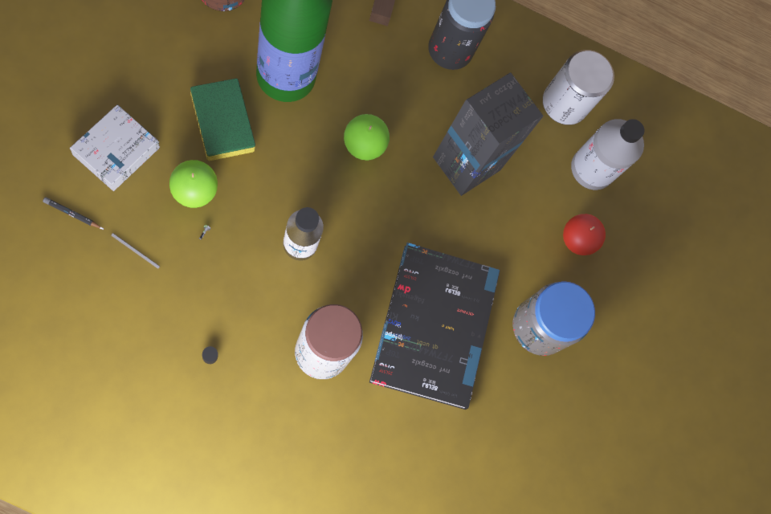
measured depth of the sponge at (222, 119): 4.5 ft
straight-line distance the box at (487, 133) to the pencil at (71, 212): 1.9 ft
camera-to-spot at (534, 140) distance: 4.9 ft
camera range to the can at (578, 87): 4.6 ft
the pencil at (71, 212) depth value: 4.4 ft
more distant: the spot at (417, 293) or the spot at (724, 93): The spot at (724, 93)
distance from camera to the box at (487, 133): 4.1 ft
the sponge at (222, 119)–the spot at (306, 461) distance: 1.6 ft
